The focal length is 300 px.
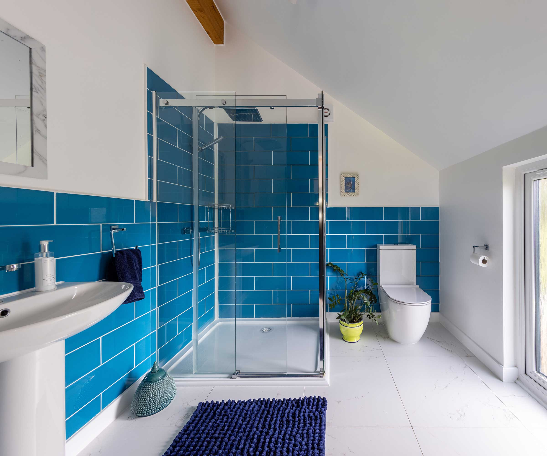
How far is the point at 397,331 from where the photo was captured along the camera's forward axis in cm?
254

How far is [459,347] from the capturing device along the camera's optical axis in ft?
8.20

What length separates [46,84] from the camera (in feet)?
3.85

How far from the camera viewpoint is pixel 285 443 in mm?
1424

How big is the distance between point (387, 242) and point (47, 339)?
9.46ft

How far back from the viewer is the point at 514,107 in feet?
5.07

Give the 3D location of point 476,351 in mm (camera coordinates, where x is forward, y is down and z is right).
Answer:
(2316, 960, 1586)

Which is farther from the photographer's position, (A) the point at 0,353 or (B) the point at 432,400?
(B) the point at 432,400

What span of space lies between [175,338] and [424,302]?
1936 mm

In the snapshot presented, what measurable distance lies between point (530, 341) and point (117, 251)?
2.58 meters

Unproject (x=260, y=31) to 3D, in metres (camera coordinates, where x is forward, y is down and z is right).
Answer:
(2.75, -1.82, -0.12)

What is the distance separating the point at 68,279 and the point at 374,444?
1643 mm

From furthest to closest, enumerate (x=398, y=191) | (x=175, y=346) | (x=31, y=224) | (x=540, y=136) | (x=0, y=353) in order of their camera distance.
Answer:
(x=398, y=191) → (x=175, y=346) → (x=540, y=136) → (x=31, y=224) → (x=0, y=353)

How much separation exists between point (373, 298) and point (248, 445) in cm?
177

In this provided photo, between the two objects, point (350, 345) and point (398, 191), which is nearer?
point (350, 345)

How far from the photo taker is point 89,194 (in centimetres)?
142

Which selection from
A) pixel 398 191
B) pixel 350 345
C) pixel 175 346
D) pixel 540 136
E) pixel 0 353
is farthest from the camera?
pixel 398 191

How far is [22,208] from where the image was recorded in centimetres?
111

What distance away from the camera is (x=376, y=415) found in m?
1.67

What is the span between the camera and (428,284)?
3.06 meters

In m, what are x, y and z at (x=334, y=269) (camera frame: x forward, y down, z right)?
(2.97, 0.41, 0.61)

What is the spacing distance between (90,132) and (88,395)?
1261 millimetres

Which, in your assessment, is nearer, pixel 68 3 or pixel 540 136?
pixel 68 3
